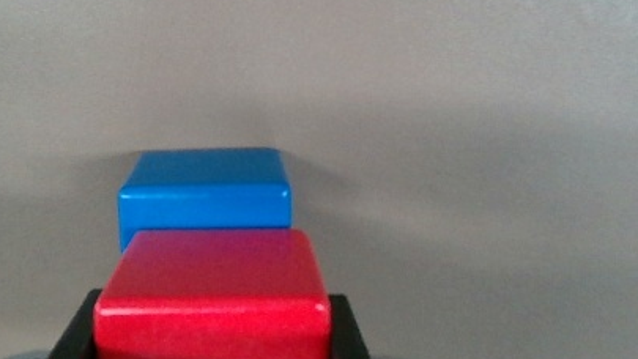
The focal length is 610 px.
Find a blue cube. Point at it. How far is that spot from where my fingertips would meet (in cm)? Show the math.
Where the fingertips would meet: at (223, 326), depth ≈ 16.4 cm
Blue cube: at (177, 188), depth ≈ 17.1 cm
Forward = object depth - fingertip depth = 17.1 - 16.4 = 0.7 cm
Right of the fingertips ≈ -1.4 cm
Down from the fingertips ≈ -3.6 cm
Total distance = √(forward² + right² + down²) = √(0.7² + (-1.4)² + (-3.6)²) = 3.9 cm
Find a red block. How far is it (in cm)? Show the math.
Location: (213, 318)
Edges: (100, 355), (328, 355)
Apparent size = 328 - 100 = 228 px
True size ≈ 4.8 cm
Depth = focal length × true size / apparent size = 610 × 4.8 / 228 = 12.8 cm
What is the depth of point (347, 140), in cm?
21.7
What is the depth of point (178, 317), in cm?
12.6
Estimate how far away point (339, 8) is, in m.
0.211
